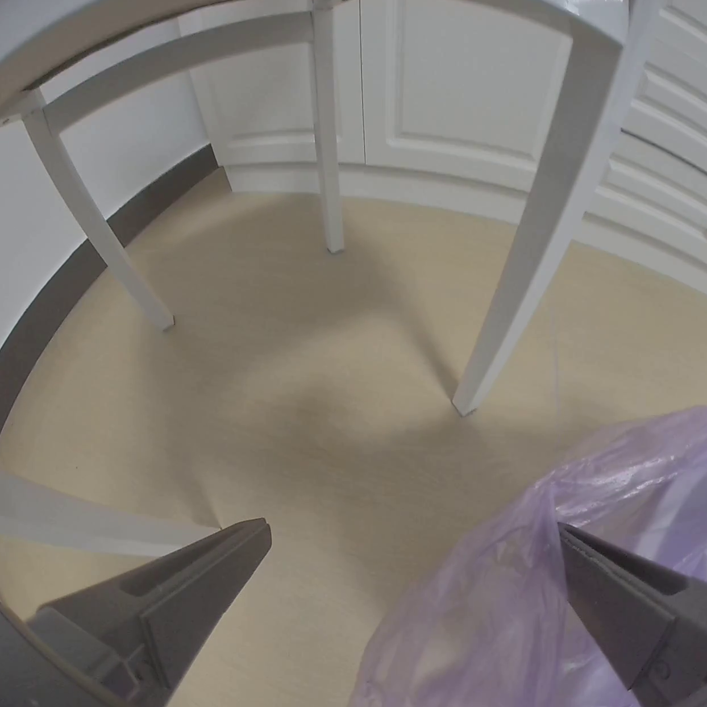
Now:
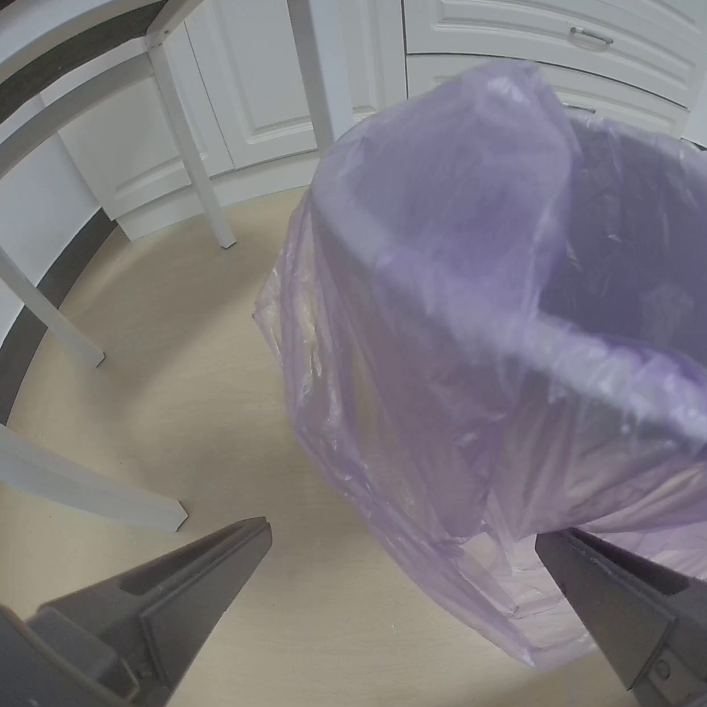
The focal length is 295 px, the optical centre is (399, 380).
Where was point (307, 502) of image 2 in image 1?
[347, 586]
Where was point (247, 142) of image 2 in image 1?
[389, 142]
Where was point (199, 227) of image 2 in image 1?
[310, 209]
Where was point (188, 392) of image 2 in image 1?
[255, 418]
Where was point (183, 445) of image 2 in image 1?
[236, 475]
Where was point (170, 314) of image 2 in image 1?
[255, 308]
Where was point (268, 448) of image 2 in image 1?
[324, 520]
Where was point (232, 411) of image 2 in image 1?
[296, 463]
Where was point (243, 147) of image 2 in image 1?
[383, 145]
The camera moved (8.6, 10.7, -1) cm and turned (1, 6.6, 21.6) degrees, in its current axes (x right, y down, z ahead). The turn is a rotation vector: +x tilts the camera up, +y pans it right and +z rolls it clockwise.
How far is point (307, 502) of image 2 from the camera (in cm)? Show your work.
Same point in image 1: (347, 586)
Lens distortion: too large to triangulate
Depth by eye ≈ 25.9 cm
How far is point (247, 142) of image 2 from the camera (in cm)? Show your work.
Same point in image 1: (389, 142)
Lens distortion: too large to triangulate
Depth by eye ≈ 48.3 cm
